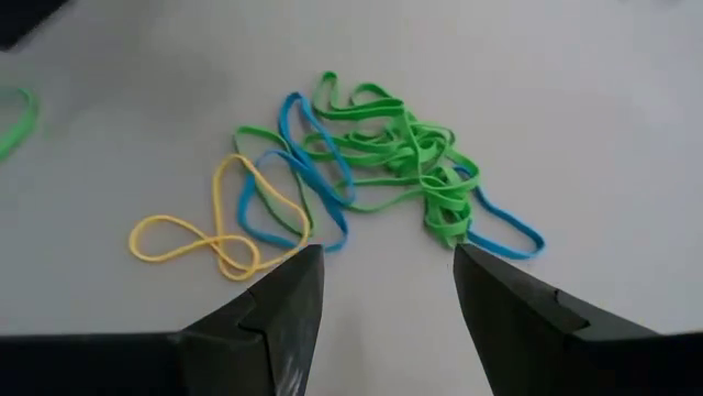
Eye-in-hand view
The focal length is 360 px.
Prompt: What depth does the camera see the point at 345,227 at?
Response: 20.0 centimeters

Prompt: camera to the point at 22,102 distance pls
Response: 21.2 centimeters

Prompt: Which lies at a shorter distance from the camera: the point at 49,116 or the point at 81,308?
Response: The point at 81,308

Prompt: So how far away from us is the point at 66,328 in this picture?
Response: 16.9 centimeters

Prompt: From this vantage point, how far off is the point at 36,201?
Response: 19.0 centimeters

